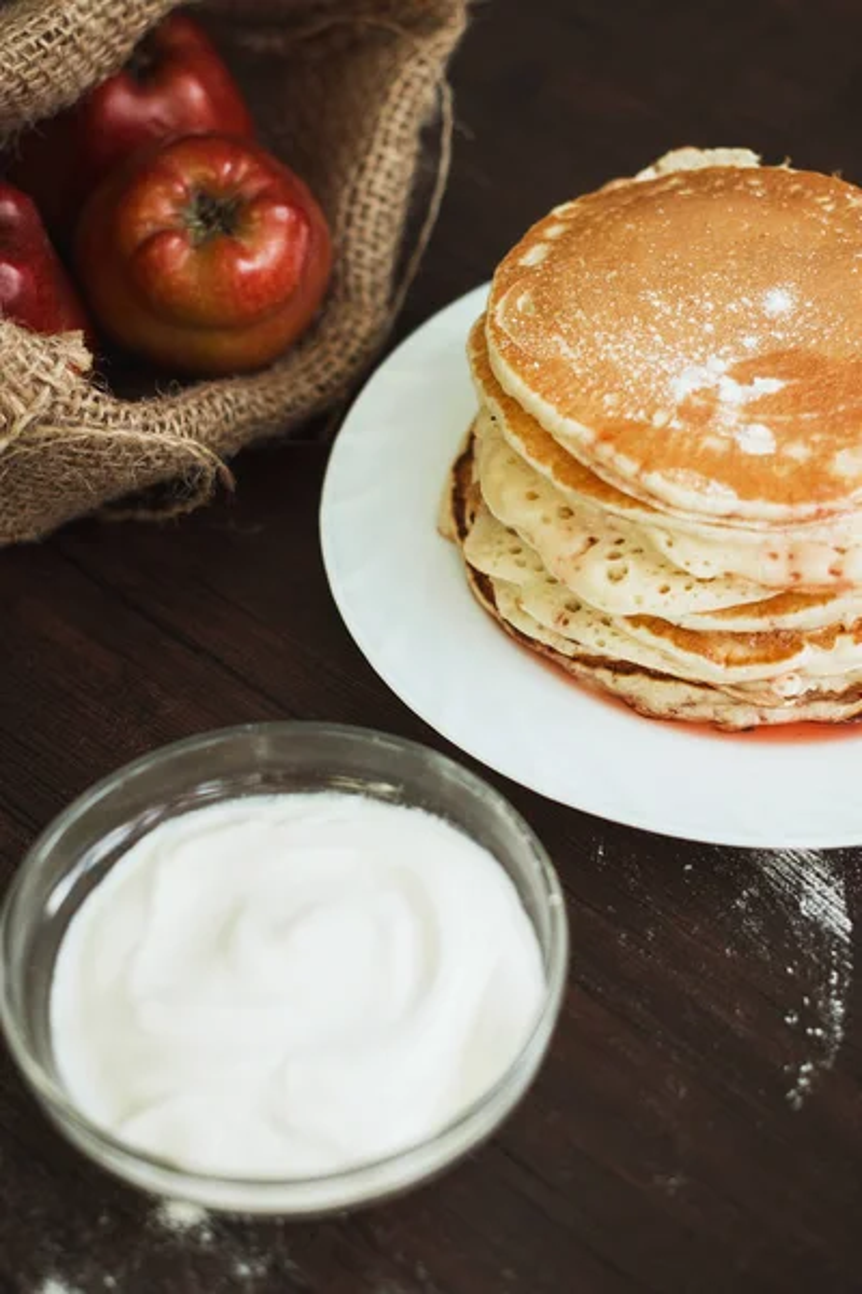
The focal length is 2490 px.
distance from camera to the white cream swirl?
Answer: roughly 51.8 centimetres
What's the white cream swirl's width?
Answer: roughly 10.3 centimetres
